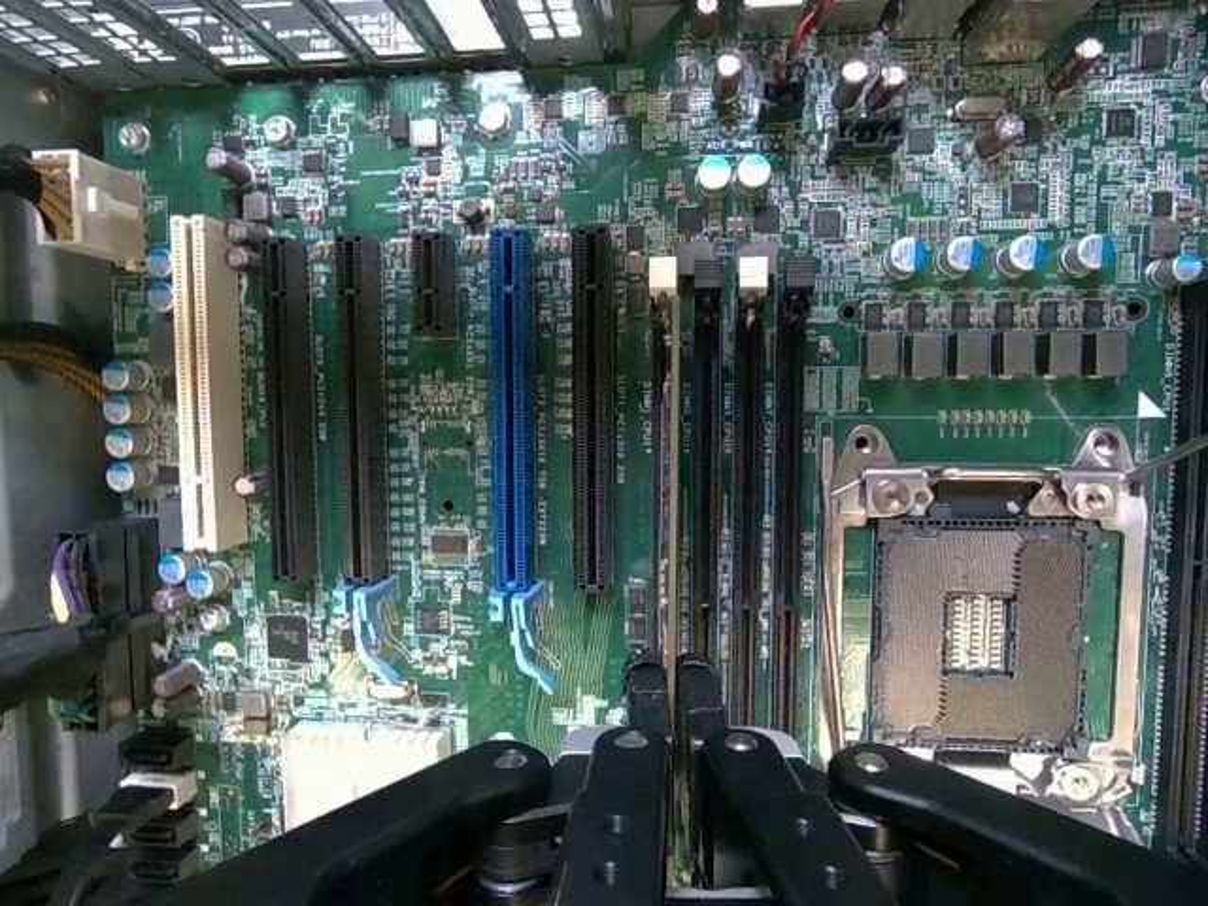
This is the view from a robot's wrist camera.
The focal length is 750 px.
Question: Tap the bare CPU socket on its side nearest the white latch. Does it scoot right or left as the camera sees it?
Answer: right

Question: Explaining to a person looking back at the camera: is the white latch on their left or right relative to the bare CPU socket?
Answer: right

